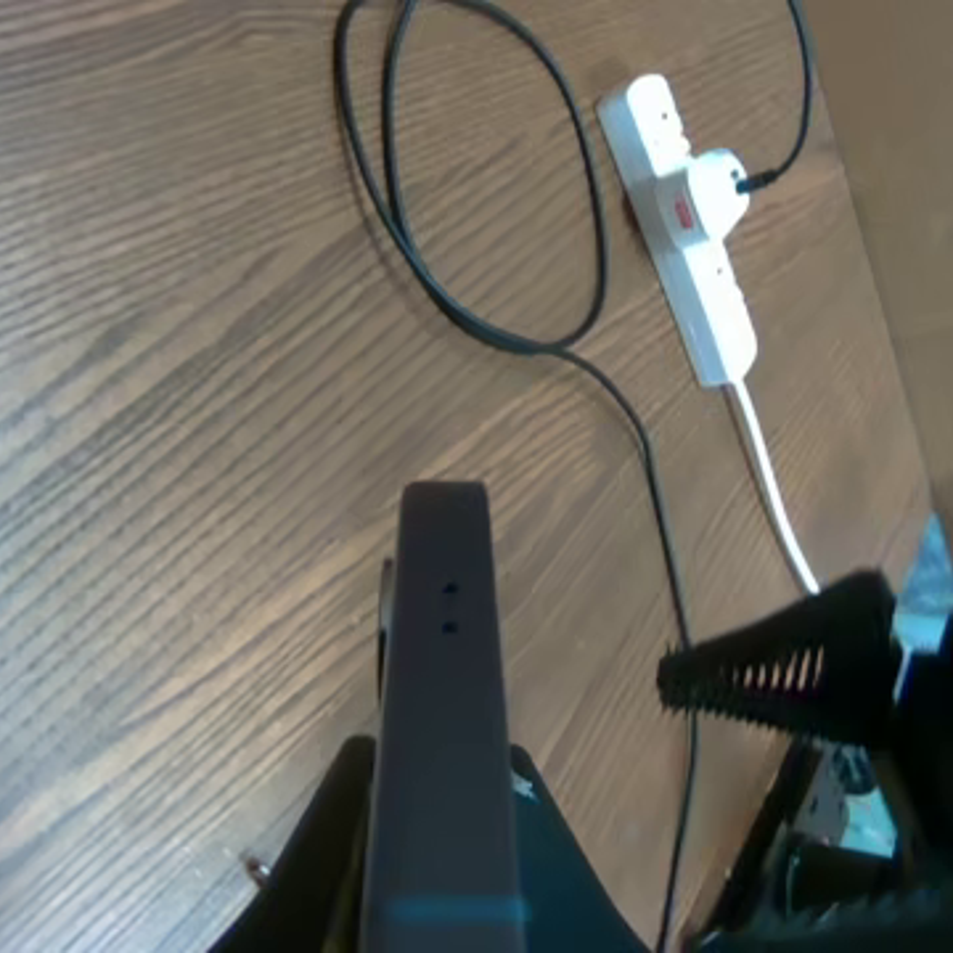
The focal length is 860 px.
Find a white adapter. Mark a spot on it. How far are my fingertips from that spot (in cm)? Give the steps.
Where the fingertips would meet: pixel (441, 782), depth: about 9.5 cm
White adapter: pixel (679, 183), depth: about 52.4 cm
Ahead = object depth - fingertip depth = 52.4 - 9.5 = 42.9 cm
Right of the fingertips: about 14.1 cm
Down from the fingertips: about -21.3 cm
Distance = sqrt(ahead^2 + right^2 + down^2) = sqrt(42.9^2 + 14.1^2 + (-21.3)^2) = 49.9 cm
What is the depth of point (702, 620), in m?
0.582
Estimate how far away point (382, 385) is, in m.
0.395
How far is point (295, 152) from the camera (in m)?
0.371
